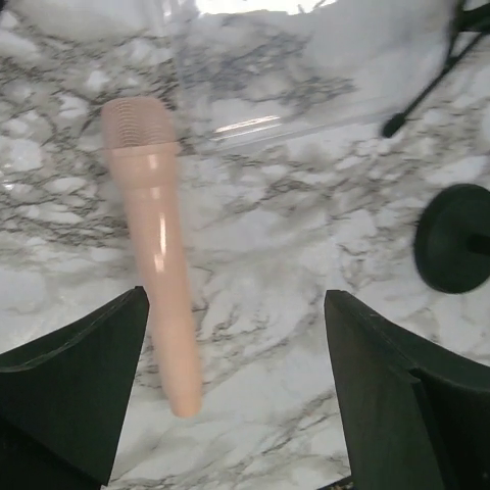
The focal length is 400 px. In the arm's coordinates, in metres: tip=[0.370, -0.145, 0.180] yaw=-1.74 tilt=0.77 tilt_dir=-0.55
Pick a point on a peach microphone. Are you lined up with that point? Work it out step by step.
Peach microphone: at (141, 143)
Where the gripper would land, going straight down: (178, 245)
Error right in the image ≈ -0.023 m
Error up in the image ≈ 0.066 m
Image right, in the arm's axes = (cos(yaw), sin(yaw)) = (cos(-1.74), sin(-1.74)) = (-0.168, -0.986)
Image up, in the arm's axes = (-sin(yaw), cos(yaw)) = (0.986, -0.168)
Move = error right · image right + error up · image up = -0.023 · (-0.168, -0.986) + 0.066 · (0.986, -0.168) = (0.069, 0.012) m
New position = tip + move = (0.370, -0.145) + (0.069, 0.012) = (0.439, -0.133) m
Distance to move = √(0.069² + 0.012²) = 0.070 m
Lined up (within 0.02 m)? 0.070 ≥ 0.02, so no
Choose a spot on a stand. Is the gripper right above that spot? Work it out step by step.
Stand: at (488, 19)
Where the gripper would land, going straight down: (178, 245)
Error right in the image ≈ 0.234 m
Error up in the image ≈ 0.164 m
Image right, in the arm's axes = (cos(yaw), sin(yaw)) = (cos(-1.74), sin(-1.74)) = (-0.168, -0.986)
Image up, in the arm's axes = (-sin(yaw), cos(yaw)) = (0.986, -0.168)
Move = error right · image right + error up · image up = 0.234 · (-0.168, -0.986) + 0.164 · (0.986, -0.168) = (0.122, -0.258) m
New position = tip + move = (0.370, -0.145) + (0.122, -0.258) = (0.492, -0.403) m
Distance to move = √(0.122² + (-0.258)²) = 0.285 m
Lined up (within 0.02 m)? 0.285 ≥ 0.02, so no
